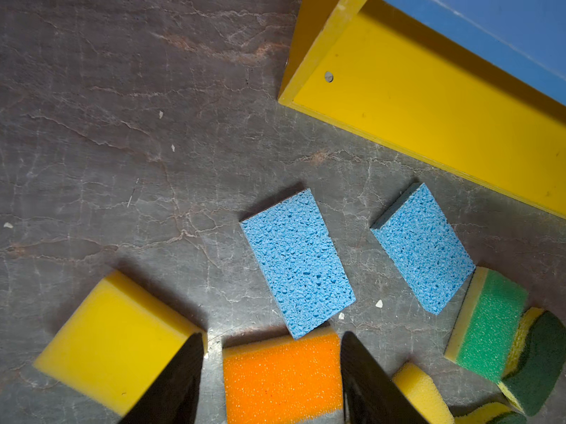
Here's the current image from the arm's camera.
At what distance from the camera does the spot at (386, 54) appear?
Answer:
0.261 meters
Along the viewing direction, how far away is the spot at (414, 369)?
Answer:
0.279 meters
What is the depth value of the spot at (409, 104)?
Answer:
0.272 meters
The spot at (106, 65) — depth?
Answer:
0.196 meters
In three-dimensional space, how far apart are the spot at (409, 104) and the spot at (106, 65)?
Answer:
0.300 meters
